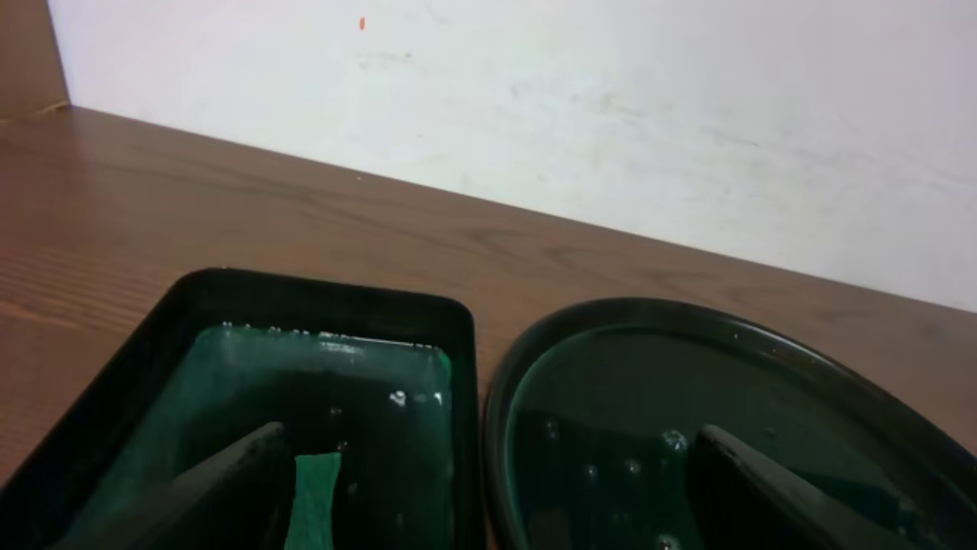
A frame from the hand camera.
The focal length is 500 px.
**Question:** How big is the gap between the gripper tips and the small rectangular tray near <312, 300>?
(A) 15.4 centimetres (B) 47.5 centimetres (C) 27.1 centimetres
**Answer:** C

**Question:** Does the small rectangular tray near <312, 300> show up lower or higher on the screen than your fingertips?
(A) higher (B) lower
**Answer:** A

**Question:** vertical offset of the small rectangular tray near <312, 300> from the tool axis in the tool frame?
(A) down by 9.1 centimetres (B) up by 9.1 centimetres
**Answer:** A

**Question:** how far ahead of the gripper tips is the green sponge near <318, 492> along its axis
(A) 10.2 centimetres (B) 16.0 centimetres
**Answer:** A

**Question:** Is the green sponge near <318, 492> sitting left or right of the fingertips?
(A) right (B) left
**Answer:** B

